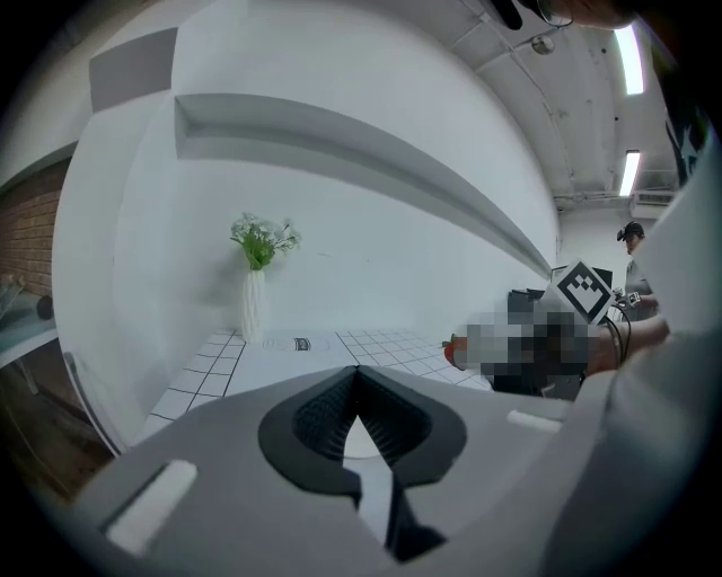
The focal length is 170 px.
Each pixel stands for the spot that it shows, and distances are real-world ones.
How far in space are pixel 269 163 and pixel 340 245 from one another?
0.380m

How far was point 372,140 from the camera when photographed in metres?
0.501

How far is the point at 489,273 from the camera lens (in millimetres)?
1079

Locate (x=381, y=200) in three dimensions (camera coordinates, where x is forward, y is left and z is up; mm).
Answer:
(648, -88, 354)

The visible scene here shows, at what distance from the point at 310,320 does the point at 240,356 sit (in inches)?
10.75

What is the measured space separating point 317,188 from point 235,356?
574mm

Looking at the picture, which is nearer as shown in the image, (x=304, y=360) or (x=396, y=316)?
(x=304, y=360)

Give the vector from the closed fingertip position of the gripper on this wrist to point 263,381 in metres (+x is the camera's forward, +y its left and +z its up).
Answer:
(0.180, 0.202, -0.138)

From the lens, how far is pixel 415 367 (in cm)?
42.7

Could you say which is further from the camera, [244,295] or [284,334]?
[284,334]

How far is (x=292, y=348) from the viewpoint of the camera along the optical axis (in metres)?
0.449

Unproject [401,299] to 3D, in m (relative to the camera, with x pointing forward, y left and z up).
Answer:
(0.750, -0.183, -0.057)

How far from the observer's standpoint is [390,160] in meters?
0.610

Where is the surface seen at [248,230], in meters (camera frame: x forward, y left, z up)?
(0.347, 0.260, 0.132)

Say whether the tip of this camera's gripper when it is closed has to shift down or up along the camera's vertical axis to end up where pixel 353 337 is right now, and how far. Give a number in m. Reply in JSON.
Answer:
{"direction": "down", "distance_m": 0.130}

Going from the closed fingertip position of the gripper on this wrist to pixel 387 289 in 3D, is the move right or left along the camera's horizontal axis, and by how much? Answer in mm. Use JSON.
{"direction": "right", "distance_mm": 108}

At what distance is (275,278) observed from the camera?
528 millimetres

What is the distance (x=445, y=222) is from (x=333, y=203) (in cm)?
59.8

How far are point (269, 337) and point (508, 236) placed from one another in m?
1.846

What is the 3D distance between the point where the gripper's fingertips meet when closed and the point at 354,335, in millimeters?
522

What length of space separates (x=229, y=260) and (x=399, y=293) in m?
0.663

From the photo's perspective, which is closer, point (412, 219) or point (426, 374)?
point (426, 374)

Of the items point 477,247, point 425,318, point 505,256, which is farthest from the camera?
point 505,256

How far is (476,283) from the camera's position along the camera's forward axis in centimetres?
101.6

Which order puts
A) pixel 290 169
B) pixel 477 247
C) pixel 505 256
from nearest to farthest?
1. pixel 290 169
2. pixel 477 247
3. pixel 505 256

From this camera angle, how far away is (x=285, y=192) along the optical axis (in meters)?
0.499

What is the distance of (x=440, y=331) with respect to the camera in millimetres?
909
